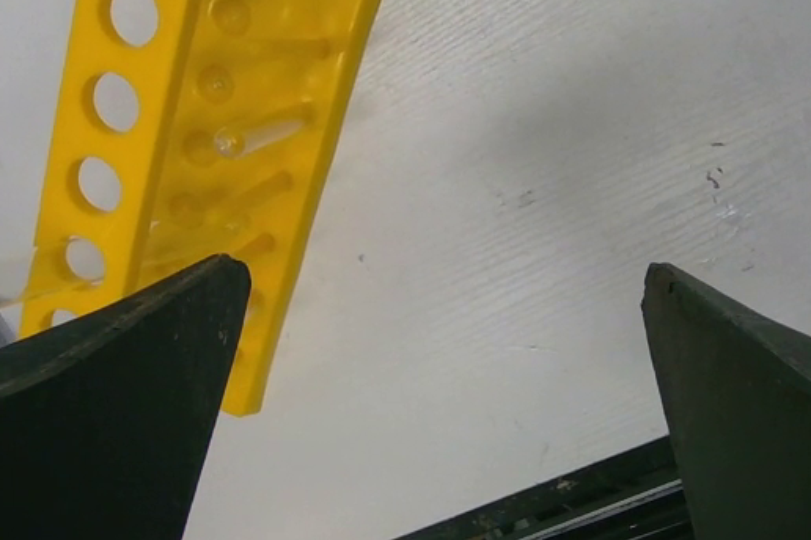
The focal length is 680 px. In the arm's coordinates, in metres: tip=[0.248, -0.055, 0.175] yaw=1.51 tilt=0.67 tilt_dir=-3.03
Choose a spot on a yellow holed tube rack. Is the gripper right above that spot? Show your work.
Yellow holed tube rack: at (239, 74)
Going straight down, the gripper lands at: (506, 151)
Offset right in the picture ≈ -0.119 m
Offset up in the picture ≈ 0.035 m
Picture right, in the arm's axes = (cos(yaw), sin(yaw)) = (cos(1.51), sin(1.51)) = (0.061, 0.998)
Picture up, in the arm's axes = (-sin(yaw), cos(yaw)) = (-0.998, 0.061)
Move = offset right × picture right + offset up × picture up = -0.119 × (0.061, 0.998) + 0.035 × (-0.998, 0.061) = (-0.042, -0.117) m
New position = tip + move = (0.248, -0.055) + (-0.042, -0.117) = (0.206, -0.172) m
Distance to move = √((-0.042)² + (-0.117)²) = 0.124 m
Lined up (within 0.02 m)? 0.124 ≥ 0.02, so no
